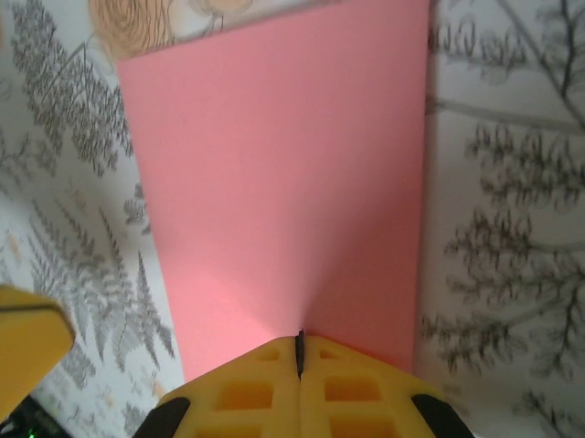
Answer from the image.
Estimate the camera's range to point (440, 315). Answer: about 7.7 cm
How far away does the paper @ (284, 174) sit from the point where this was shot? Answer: about 8.7 cm
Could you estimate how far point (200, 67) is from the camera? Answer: about 9.3 cm
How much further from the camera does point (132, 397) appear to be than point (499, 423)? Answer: about 12.2 cm
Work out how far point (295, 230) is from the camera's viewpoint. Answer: about 9.0 cm
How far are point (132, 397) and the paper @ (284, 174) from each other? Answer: about 18.1 cm
